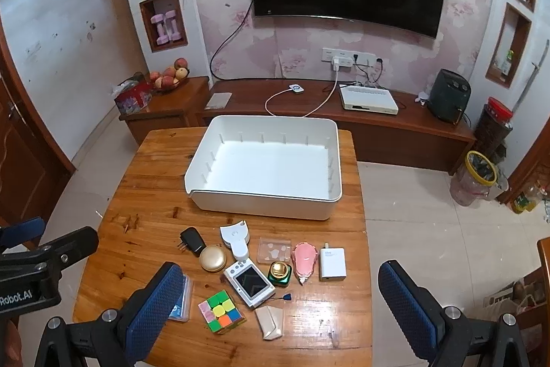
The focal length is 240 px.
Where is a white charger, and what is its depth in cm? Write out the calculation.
Location: (331, 263)
Opposite edges: (318, 264), (345, 263)
Apparent size = √((345 - 318)² + (264 - 263)²) = 27 px
Real size ≈ 4.7 cm
Distance = focal length × real size / apparent size = 240 × 4.7 / 27 = 41.8 cm
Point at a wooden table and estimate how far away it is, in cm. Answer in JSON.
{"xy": [145, 193], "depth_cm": 52.6}
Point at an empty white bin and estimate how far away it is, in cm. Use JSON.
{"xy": [331, 206], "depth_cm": 41.9}
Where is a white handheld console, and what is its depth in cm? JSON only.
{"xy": [252, 284], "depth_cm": 37.3}
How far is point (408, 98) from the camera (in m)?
1.268
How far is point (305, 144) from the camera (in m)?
0.595
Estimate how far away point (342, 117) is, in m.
1.142
